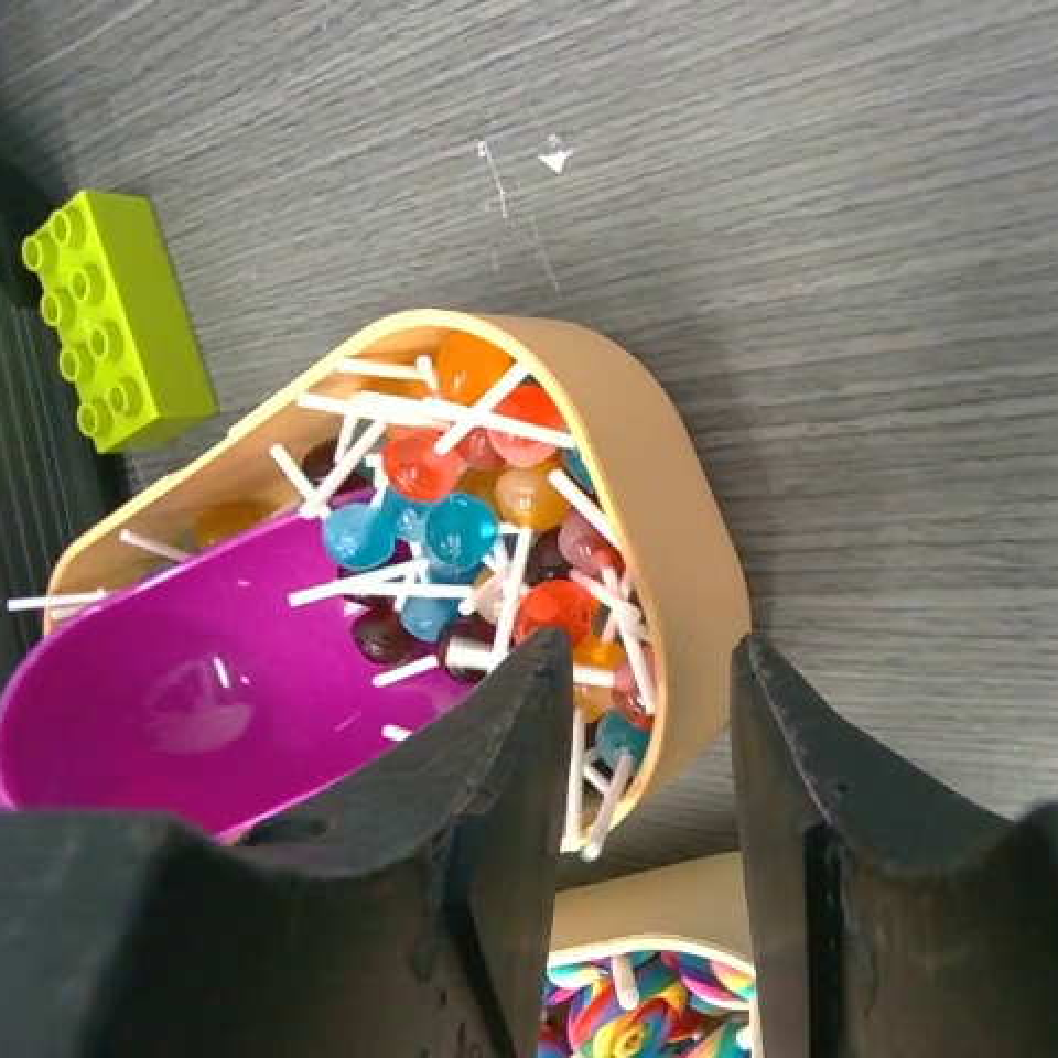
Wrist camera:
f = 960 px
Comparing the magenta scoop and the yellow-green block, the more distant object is the yellow-green block.
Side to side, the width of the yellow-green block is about 3.5 centimetres.
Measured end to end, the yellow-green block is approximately 6.8 centimetres.
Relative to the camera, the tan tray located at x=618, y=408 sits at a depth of 16.3 centimetres.
